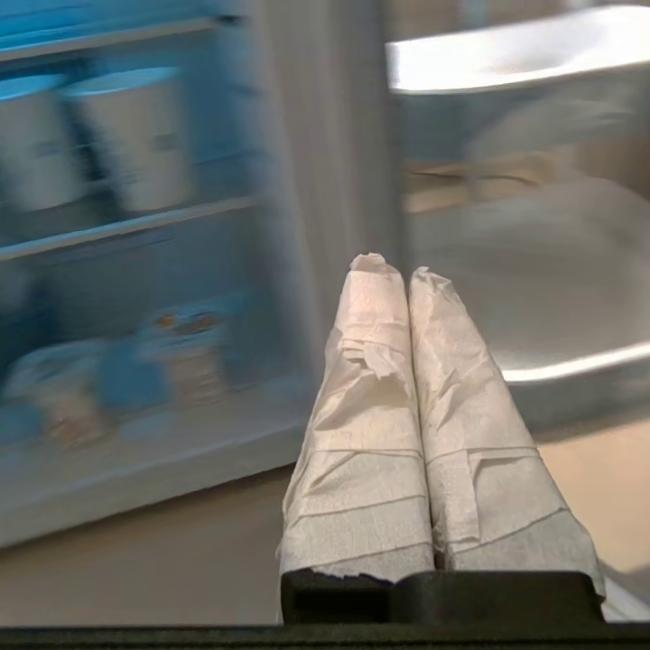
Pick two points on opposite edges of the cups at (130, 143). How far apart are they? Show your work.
Physical span ~ 9.8 cm
Endpoints: (119, 72), (141, 212)
Apparent span = sqrt((141 - 119)**2 + (212 - 72)**2) = 142 px
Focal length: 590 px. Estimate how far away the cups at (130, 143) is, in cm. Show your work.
Depth = focal length * physical span / apparent span = 590 * 9.8 / 142 = 40.7 cm
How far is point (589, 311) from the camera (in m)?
0.629
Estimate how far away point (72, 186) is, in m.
0.473
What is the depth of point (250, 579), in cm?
40.1
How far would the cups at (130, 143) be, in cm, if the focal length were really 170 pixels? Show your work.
Depth = focal length * physical span / apparent span = 170 * 9.8 / 142 = 11.7 cm
